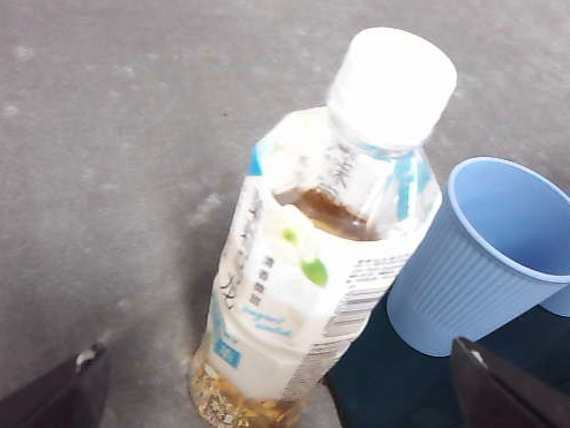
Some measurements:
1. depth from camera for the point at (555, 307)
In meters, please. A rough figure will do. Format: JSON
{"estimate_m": 0.38}
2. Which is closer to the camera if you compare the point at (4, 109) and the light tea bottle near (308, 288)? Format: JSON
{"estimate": "light tea bottle near (308, 288)"}
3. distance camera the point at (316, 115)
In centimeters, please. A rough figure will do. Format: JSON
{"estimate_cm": 16}
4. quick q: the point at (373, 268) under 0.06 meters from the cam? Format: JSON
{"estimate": false}
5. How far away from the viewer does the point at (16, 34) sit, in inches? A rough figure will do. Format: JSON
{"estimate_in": 17}
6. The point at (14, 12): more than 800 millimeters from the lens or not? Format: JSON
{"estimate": false}
